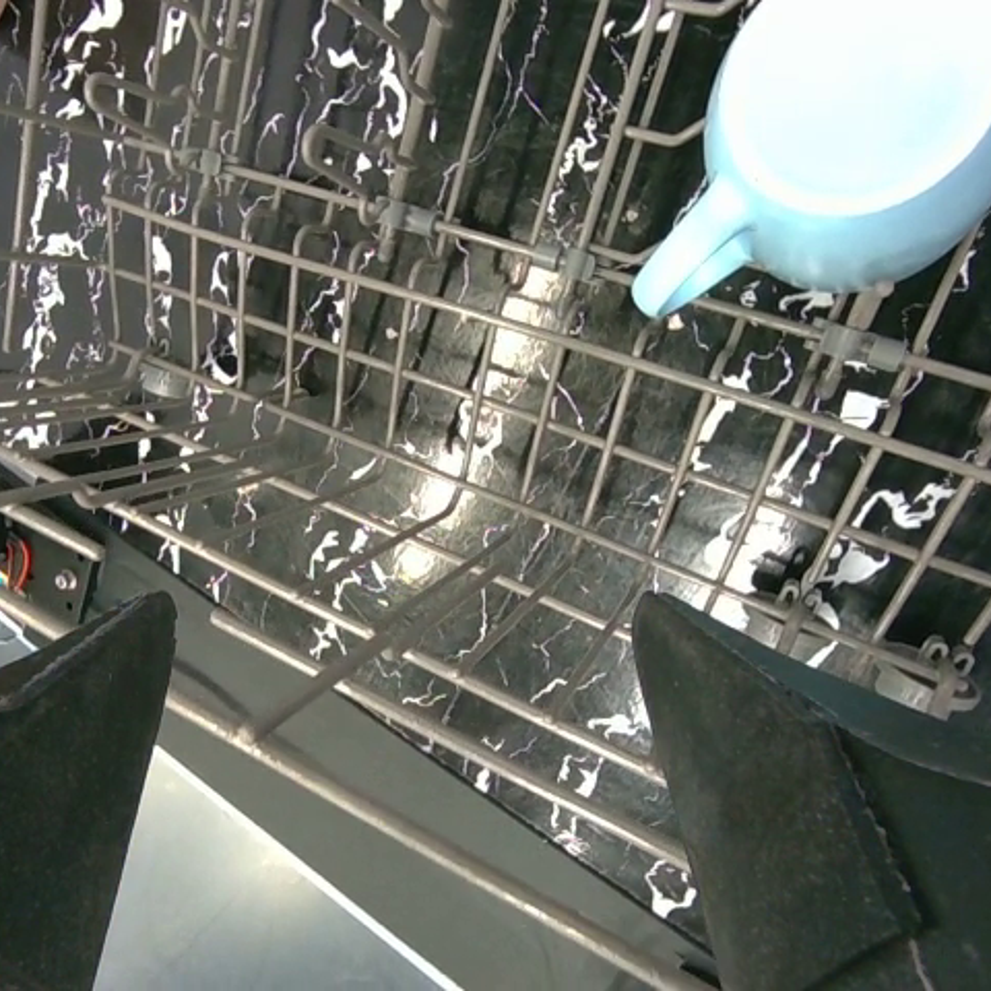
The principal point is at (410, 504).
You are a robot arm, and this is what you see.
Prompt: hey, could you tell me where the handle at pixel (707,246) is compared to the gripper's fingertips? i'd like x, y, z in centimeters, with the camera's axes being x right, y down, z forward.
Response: [8.1, -8.8, 6.6]

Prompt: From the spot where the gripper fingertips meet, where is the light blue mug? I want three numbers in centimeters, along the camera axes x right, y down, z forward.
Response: [10.3, -10.4, 2.8]

